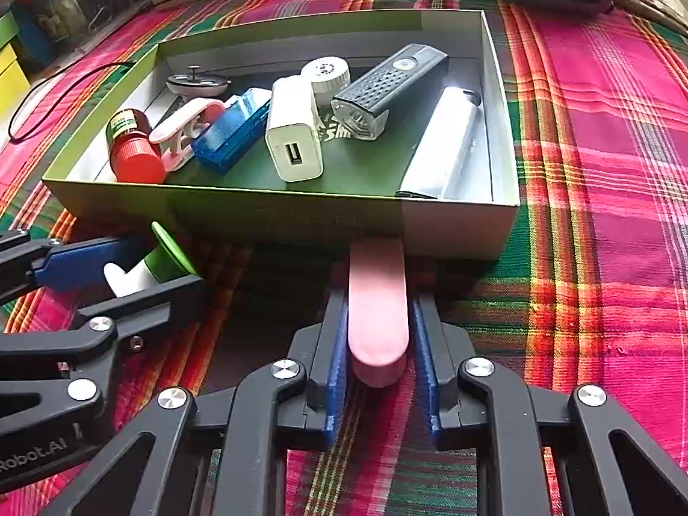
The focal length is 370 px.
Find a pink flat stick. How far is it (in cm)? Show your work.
Pixel: (377, 306)
Edges: (348, 313), (408, 313)
Span in the image = 408 - 348 = 60 px
Physical span ≈ 1.7 cm
Depth = focal length × physical span / span in the image = 370 × 1.7 / 60 = 10.5 cm
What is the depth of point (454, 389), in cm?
7.4
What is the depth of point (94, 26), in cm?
44.6
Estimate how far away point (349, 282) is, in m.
0.116
